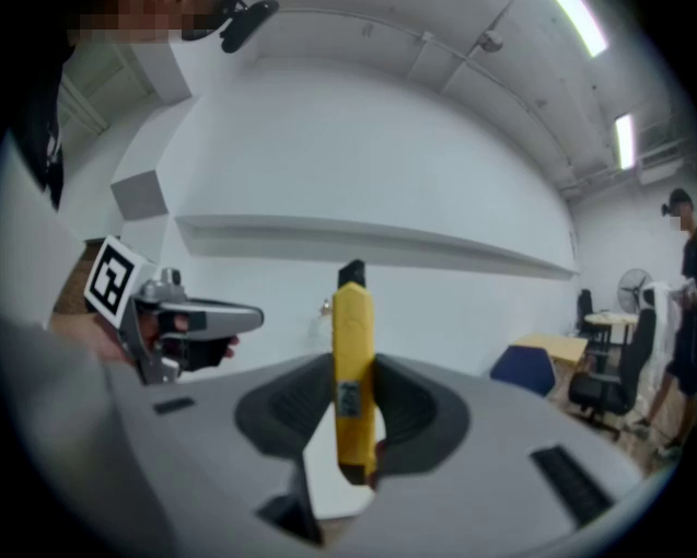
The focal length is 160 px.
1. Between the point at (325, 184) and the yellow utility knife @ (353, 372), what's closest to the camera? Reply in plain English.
The yellow utility knife @ (353, 372) is closer to the camera.
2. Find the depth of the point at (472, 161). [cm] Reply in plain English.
84.5 cm or so.
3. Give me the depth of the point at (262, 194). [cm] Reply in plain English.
The camera is 57.5 cm from the point at (262, 194).
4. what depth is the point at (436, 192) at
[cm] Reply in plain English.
Roughly 74.0 cm.
